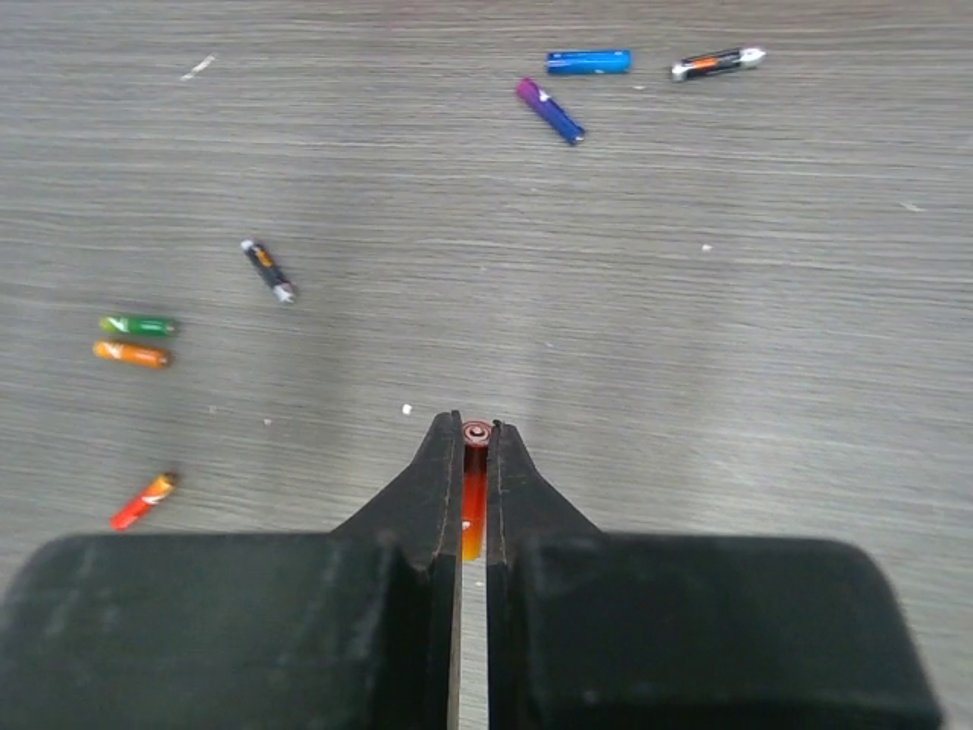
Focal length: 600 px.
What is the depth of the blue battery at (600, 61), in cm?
30.0
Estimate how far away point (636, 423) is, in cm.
29.3
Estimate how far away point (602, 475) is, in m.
0.294
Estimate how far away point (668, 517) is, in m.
0.288
